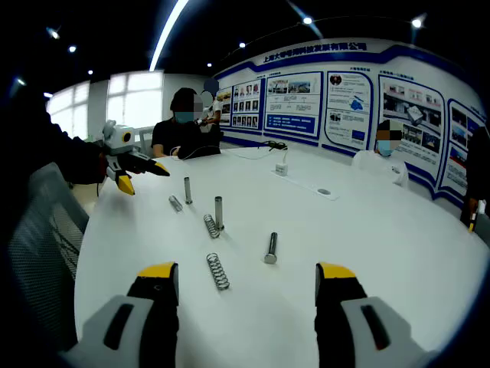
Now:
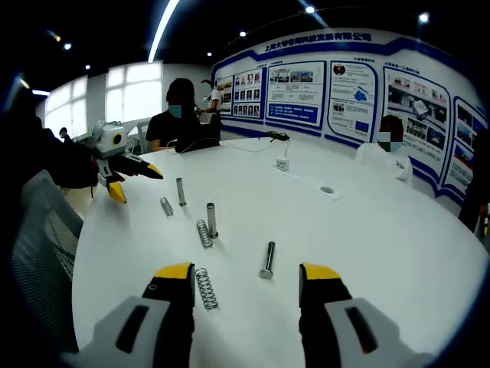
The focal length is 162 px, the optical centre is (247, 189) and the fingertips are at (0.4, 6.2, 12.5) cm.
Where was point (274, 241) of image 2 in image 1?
[276, 232]
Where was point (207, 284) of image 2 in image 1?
[219, 267]
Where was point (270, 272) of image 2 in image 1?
[274, 257]
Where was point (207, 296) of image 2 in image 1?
[219, 278]
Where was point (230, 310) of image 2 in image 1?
[239, 292]
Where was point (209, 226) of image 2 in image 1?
[216, 219]
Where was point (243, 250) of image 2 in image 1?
[247, 240]
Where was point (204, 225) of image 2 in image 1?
[210, 218]
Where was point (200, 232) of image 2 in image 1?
[207, 225]
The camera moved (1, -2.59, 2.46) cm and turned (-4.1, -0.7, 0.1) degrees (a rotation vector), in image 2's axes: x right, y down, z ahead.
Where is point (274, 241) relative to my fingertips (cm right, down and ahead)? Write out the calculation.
Match in image 1: (276, 232)
Lens distortion: small
Without the rotation = (276, 232) rotated by (4.1, 0.7, -0.1) degrees = (278, 220)
Parallax in y = 220 − 241 = -21 px
Pixels from centre = 220 − 189 = 31 px
Depth = (focal length × move down − pixels from centre × move ahead) ÷ parallax = (162 × (-2.59) − 31 × 2.46) ÷ (-21) = (-419.58 − 76.26) ÷ (-21) = -495.84 ÷ (-21) = 23.6 cm
Right of the camera ≈ 4.1 cm
Down from the camera ≈ 7.9 cm
Offset = (right, down, depth) − fingertips = (4.1, 7.9, 23.6) − (0.4, 6.2, 12.5) = (3.7, 1.7, 11.1) cm
If I closed now, would that point be between the fingertips? no
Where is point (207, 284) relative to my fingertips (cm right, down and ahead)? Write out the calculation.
Match in image 1: (219, 267)
Lens distortion: too large to triangulate
Depth ≈ 16.5 cm
Right of the camera ≈ -4.7 cm
Down from the camera ≈ 11.4 cm
Offset = (right, down, depth) − fingertips = (-4.7, 11.4, 16.5) − (0.4, 6.2, 12.5) = (-5.1, 5.2, 4.0) cm
If I closed now, would that point be between the fingertips? no
